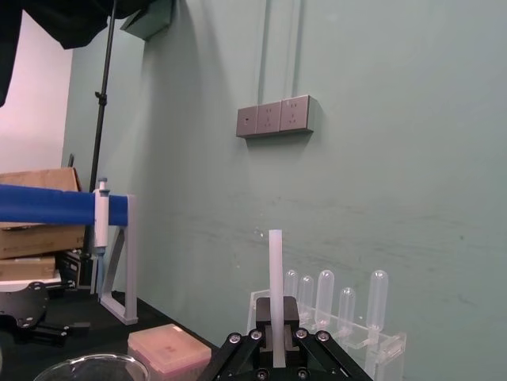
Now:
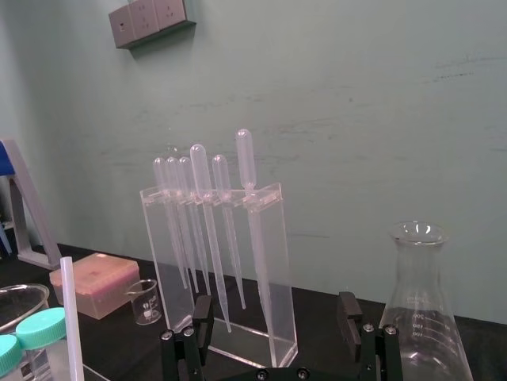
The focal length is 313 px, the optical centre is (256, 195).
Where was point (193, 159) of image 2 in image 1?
[321, 284]
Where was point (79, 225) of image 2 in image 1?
[148, 277]
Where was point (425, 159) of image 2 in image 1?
out of view
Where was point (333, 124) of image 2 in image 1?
[436, 256]
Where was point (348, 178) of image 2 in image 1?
[446, 319]
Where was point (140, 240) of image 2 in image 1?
[199, 311]
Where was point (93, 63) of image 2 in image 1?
[211, 142]
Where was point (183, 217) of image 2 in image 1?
hidden
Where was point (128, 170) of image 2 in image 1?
[211, 240]
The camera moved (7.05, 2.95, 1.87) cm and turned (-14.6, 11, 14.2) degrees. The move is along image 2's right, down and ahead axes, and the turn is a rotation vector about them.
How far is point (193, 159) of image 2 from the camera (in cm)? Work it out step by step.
Match in image 1: (321, 284)
Lens distortion: small
Corrected for the turn = (321, 284) rotated by (14.6, -11, -14.2) degrees = (268, 191)
Shift in x = 268 - 193 = 75 px
Pixels from centre = 268 - 256 = 12 px
Depth = (focal length * move right - pixels from centre * move ahead) / shift = (313 * 7.05 - 12 * 1.87) / 75 = (2206.65 - 22.44) / 75 = 2184.21 / 75 = 29.1 cm
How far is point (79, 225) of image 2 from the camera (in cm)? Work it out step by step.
Match in image 1: (148, 277)
Lens distortion: small
Corrected for the turn = (148, 277) rotated by (14.6, -11, -14.2) degrees = (98, 231)
Shift in x = 98 - 79 = 19 px
Pixels from centre = 98 - 256 = -158 px
Depth = (focal length * move right - pixels from centre * move ahead) / shift = (313 * 7.05 - (-158) * 1.87) / 19 = (2206.65 - (-295.46)) / 19 = 2502.11 / 19 = 131.7 cm
